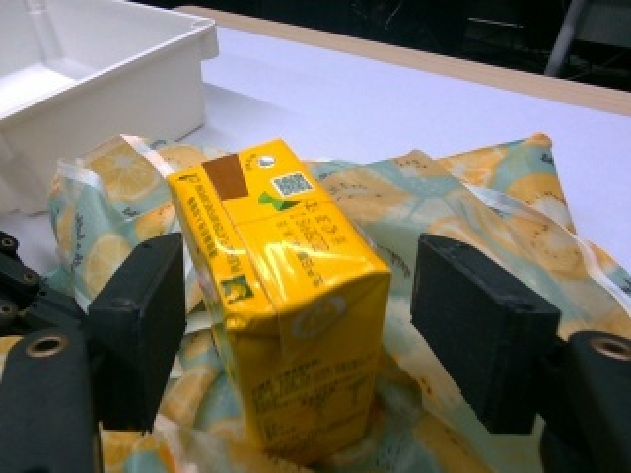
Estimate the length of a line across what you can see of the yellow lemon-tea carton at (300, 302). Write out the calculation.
Physical span ≈ 10.5 cm
Edge pixels: (254, 149), (344, 445)
Apparent span = sqrt((344 - 254)^2 + (445 - 149)^2) = 309 px
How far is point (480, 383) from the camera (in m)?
0.07
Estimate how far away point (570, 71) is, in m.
1.47
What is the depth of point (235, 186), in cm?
12.5
